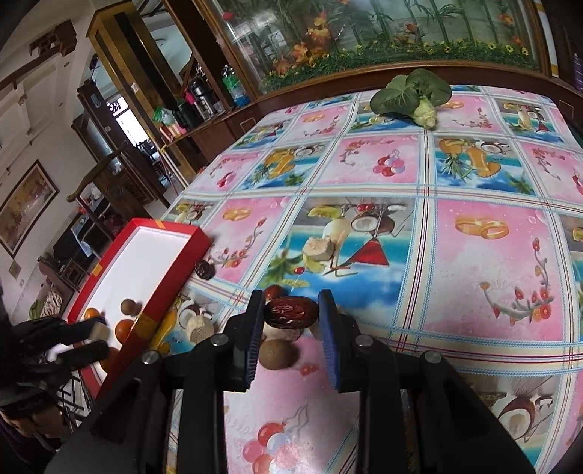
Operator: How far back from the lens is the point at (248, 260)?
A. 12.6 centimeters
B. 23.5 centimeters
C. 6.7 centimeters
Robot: B.
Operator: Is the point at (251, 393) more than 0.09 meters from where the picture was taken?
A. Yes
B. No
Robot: A.
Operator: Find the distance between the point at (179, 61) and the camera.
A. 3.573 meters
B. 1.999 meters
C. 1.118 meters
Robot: B.
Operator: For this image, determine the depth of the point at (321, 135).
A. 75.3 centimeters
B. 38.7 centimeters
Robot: B.
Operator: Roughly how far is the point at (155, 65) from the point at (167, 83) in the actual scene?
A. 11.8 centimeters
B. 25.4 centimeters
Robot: B.
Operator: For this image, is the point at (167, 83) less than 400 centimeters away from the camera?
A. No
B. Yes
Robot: B.
